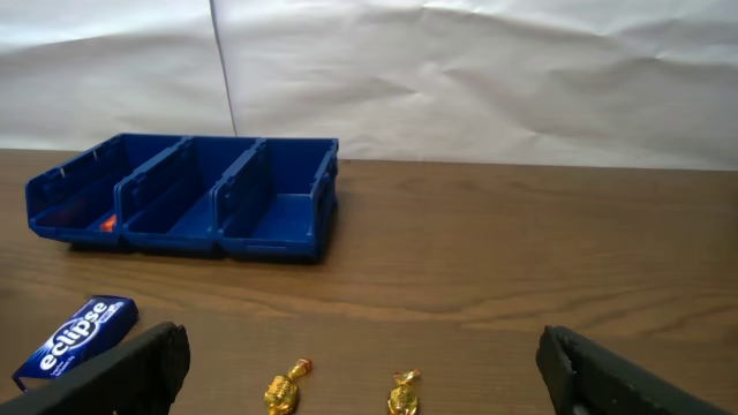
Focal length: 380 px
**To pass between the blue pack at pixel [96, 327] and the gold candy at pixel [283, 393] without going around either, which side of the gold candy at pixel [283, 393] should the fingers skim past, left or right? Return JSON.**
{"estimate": "left"}

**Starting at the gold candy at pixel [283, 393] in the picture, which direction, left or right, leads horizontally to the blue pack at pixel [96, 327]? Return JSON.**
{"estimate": "left"}

